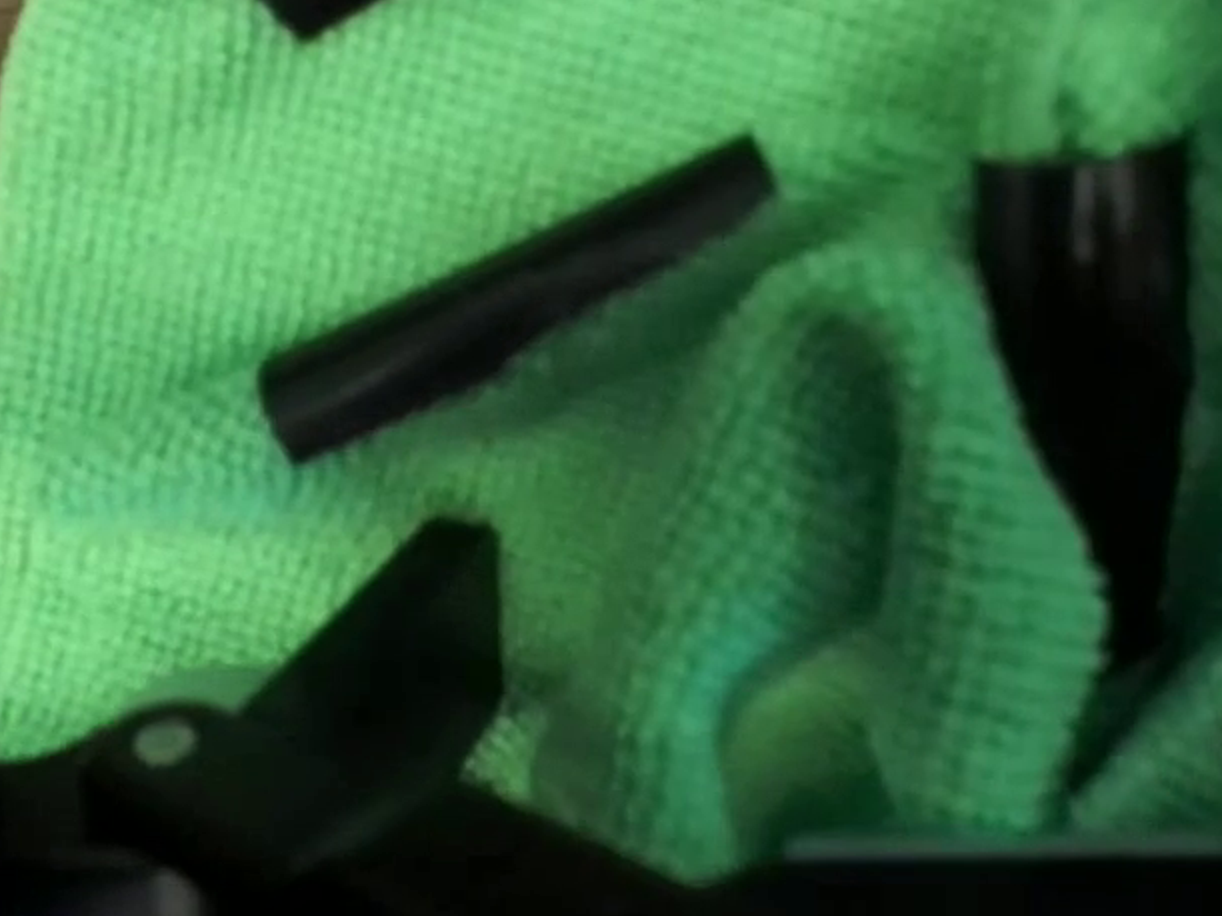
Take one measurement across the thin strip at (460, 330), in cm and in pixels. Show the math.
Actual span: about 5.5 cm
Edge pixels: (270, 421), (774, 182)
Span in the image = sqrt((774 - 270)^2 + (421 - 182)^2) = 558 px
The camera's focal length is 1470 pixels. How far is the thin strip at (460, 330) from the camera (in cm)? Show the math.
Depth = focal length * actual span / span in the image = 1470 * 5.5 / 558 = 14.5 cm
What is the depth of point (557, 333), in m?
0.14
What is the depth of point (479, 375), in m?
0.14
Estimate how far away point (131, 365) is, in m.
0.15
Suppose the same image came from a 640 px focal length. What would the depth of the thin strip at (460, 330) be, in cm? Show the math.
Depth = focal length * actual span / span in the image = 640 * 5.5 / 558 = 6.3 cm
